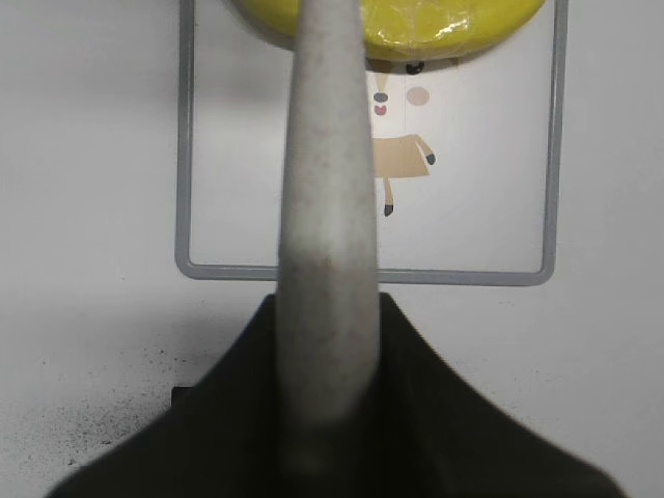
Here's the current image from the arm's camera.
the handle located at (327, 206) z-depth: 3 inches.
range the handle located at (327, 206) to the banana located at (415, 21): 8 inches.
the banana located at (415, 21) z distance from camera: 10 inches.
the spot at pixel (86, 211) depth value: 11 inches.
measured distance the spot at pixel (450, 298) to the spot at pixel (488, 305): 1 inch.
